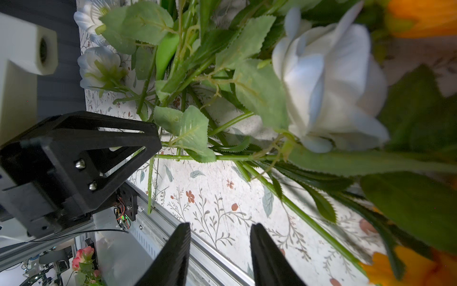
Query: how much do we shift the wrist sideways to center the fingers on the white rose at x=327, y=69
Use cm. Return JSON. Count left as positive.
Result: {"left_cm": -4.5}
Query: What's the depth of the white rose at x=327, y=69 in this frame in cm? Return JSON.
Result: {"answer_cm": 6.9}
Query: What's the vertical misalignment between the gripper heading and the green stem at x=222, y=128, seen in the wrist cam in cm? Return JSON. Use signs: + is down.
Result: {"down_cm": -3.1}
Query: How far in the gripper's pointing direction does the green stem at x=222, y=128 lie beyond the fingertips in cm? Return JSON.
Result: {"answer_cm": 7.3}
